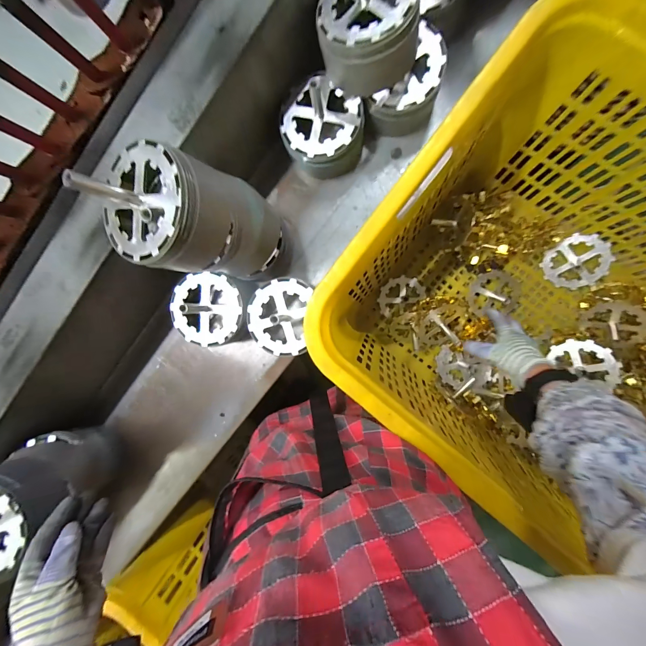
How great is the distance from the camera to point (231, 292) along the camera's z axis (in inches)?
19.46

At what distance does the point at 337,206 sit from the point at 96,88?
362 mm

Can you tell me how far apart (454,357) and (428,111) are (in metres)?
0.53

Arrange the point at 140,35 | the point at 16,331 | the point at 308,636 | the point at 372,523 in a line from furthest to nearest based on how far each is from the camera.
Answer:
the point at 16,331, the point at 140,35, the point at 372,523, the point at 308,636

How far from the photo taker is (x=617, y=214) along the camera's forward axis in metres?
0.58

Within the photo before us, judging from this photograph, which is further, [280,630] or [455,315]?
[455,315]

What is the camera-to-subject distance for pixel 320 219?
1.763ft

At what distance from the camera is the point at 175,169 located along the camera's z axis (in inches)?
11.73

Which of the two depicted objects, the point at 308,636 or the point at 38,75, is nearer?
the point at 308,636

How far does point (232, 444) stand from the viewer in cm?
60.9

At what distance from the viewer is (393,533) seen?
187mm

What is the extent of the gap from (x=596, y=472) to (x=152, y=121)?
645 mm

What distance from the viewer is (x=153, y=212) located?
312 millimetres

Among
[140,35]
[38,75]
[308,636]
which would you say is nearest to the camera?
[308,636]

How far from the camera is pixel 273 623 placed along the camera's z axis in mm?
151

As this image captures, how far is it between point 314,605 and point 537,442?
356 mm

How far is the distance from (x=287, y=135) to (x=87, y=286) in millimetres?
372

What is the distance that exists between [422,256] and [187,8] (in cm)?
63.0

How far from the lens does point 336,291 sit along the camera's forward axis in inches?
16.24

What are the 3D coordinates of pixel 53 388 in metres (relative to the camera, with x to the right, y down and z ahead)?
(-0.460, 0.111, 0.503)

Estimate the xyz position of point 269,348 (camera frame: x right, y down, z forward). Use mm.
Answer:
(-90, 42, 493)

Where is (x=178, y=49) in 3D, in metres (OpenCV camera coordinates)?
(-0.185, -0.351, 0.378)
